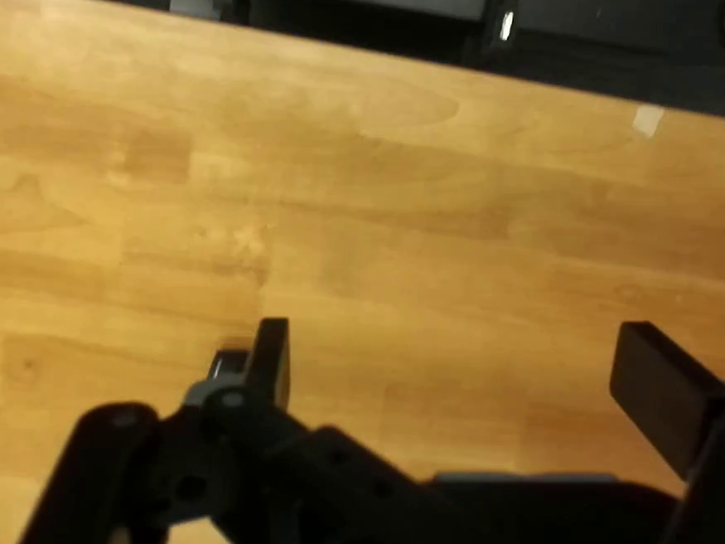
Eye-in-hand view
In this photo, of the mouse located at [230, 364] and the surface at [364, 500], the more distant one is the mouse located at [230, 364].
Between the surface at [8, 103] and the mouse located at [230, 364], the distance is 29.9 cm.
The distance of the surface at [70, 93] from the surface at [4, 342] is about 23.8 cm.
